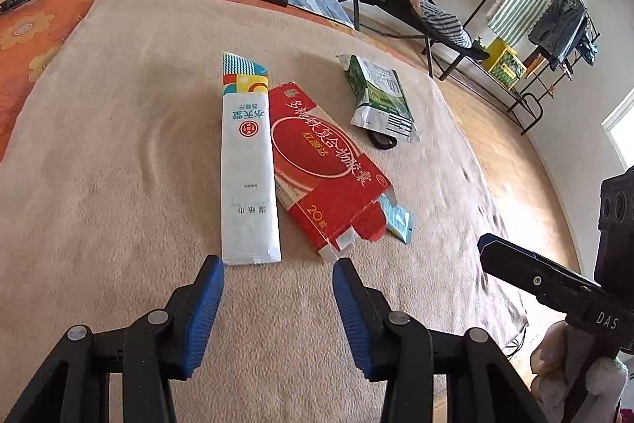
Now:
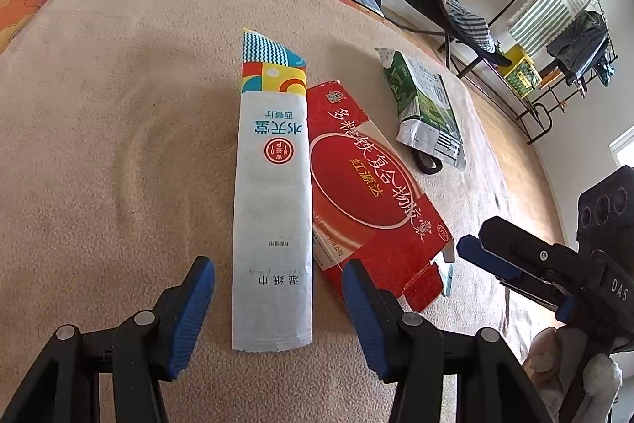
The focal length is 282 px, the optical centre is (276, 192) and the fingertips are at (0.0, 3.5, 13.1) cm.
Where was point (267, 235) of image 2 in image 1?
[243, 181]
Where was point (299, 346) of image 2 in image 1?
[271, 261]
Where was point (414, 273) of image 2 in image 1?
[359, 209]
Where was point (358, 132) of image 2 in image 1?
[308, 115]
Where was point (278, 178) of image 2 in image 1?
[249, 146]
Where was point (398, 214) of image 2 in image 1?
[341, 167]
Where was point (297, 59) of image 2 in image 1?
[261, 69]
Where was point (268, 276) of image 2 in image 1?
[244, 207]
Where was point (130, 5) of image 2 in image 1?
[138, 37]
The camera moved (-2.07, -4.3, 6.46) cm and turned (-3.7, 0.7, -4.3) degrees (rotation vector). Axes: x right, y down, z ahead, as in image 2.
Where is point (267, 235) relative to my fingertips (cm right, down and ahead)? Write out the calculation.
Same point in image 1: (243, 181)
Lens distortion: small
Corrected for the turn = (243, 181) rotated by (3.7, -0.7, 4.3) degrees = (241, 160)
Parallax in y = 160 - 235 = -75 px
Pixels from centre = 160 - 192 = -32 px
Depth = (focal length * move down - pixels from centre * move ahead) / parallax = (282 * (-4.3) - (-32) * 6.46) / (-75) = (-1212.6 - (-206.72)) / (-75) = -1005.88 / (-75) = 13.4 cm
Right of the camera = (x - centre x) * depth / focal length = (267 - 276) * 13.4 / 282 = -0.4 cm
Down from the camera = (y - centre y) * depth / focal length = (235 - 192) * 13.4 / 282 = 2.0 cm
From the fingertips = (right, down, depth) - fingertips = (-0.4, 2.0, 13.4) - (0.0, 3.5, 13.1) = (-0.4, -1.5, 0.3) cm
Would closing now pinch that exact spot? maybe
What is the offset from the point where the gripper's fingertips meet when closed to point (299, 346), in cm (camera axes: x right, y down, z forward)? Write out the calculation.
Same point in image 1: (271, 261)
Lens distortion: too large to triangulate
Depth ≈ 12.6 cm
Right of the camera ≈ 1.1 cm
Down from the camera ≈ 7.7 cm
From the fingertips = (right, down, depth) - fingertips = (1.1, 7.7, 12.6) - (0.0, 3.5, 13.1) = (1.1, 4.2, -0.5) cm
Would closing now pinch that exact spot? no
